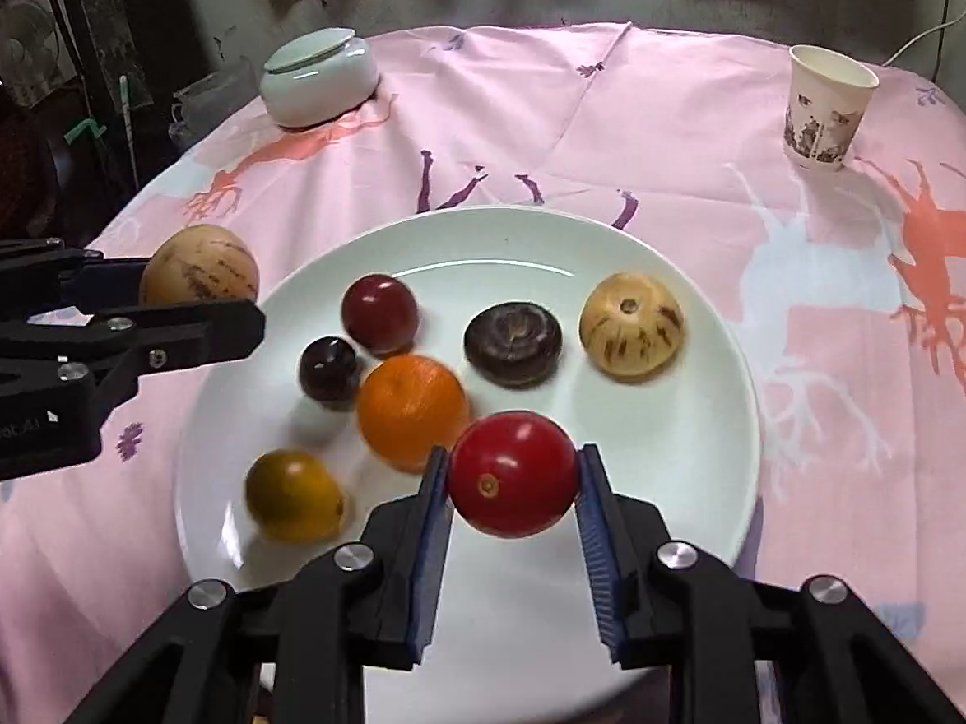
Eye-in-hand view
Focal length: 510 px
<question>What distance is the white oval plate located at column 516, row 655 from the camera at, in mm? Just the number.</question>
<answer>153</answer>
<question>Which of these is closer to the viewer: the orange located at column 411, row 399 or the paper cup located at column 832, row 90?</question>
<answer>orange</answer>
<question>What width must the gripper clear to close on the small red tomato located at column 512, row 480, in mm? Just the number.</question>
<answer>28</answer>
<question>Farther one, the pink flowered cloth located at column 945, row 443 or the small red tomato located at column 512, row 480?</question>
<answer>pink flowered cloth</answer>
